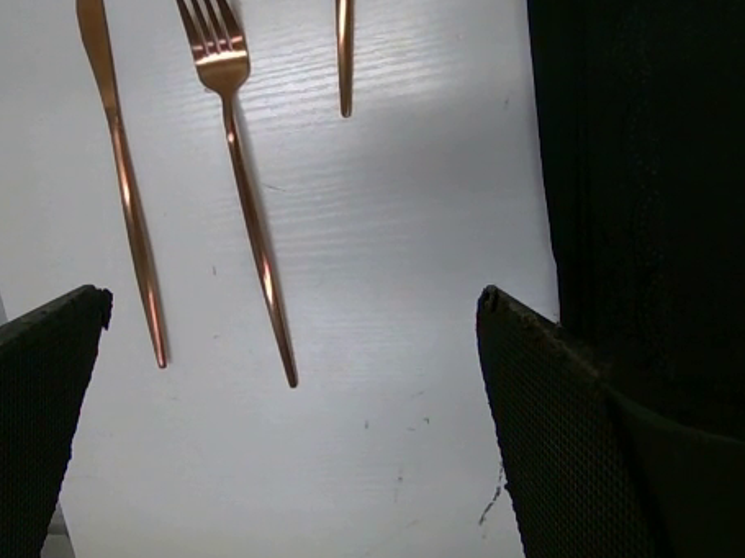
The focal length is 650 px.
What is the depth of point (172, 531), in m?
0.387
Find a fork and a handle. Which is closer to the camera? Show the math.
Fork: at (215, 31), depth ≈ 30.0 cm
Handle: at (126, 177), depth ≈ 33.1 cm
Compare the depths: 30.0 < 33.1
Closer: fork
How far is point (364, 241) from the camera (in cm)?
31.4
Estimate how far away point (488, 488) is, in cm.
33.4
